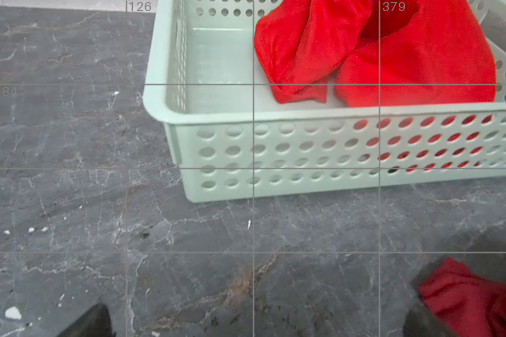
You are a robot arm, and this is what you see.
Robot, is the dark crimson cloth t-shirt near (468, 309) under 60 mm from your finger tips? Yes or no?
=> No.
